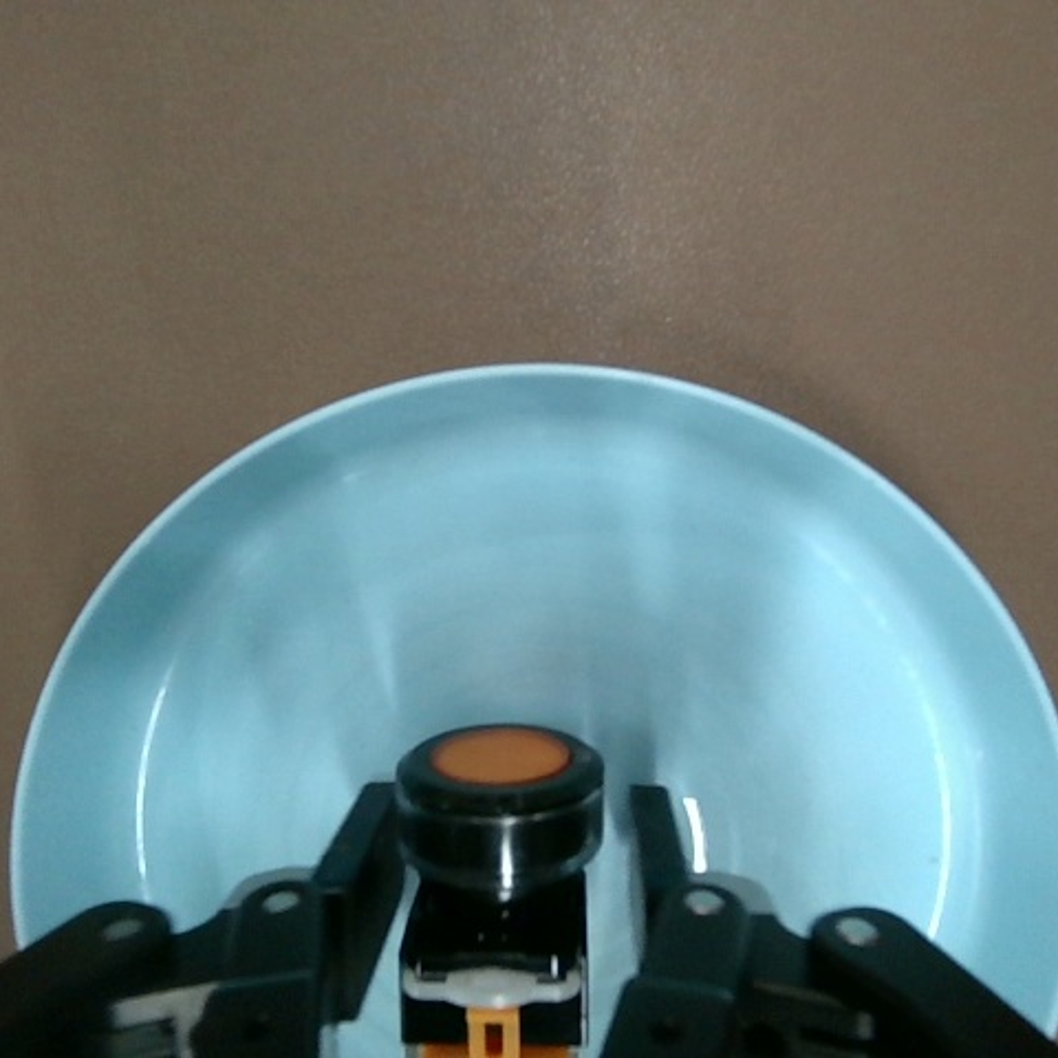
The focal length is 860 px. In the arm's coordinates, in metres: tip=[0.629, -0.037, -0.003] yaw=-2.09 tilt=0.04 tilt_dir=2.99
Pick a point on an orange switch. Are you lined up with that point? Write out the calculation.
Orange switch: at (499, 884)
Going straight down, the gripper lands at: (513, 861)
Gap right in the image ≈ 0.000 m
Gap up in the image ≈ 0.015 m (measured parallel to the ground, though from here the point appears below the landing spot)
Image right, in the arm's axes = (cos(yaw), sin(yaw)) = (cos(-2.09), sin(-2.09)) = (-0.496, -0.868)
Image up, in the arm's axes = (-sin(yaw), cos(yaw)) = (0.868, -0.496)
Move = gap right · image right + gap up · image up = 0.000 · (-0.496, -0.868) + 0.015 · (0.868, -0.496) = (0.013, -0.007) m
Target = tip + move = (0.629, -0.037) + (0.013, -0.007) = (0.642, -0.044) m
Length of the move = √(0.013² + (-0.007)²) = 0.015 m
Lined up (within 0.02 m)? 0.015 < 0.02, so yes
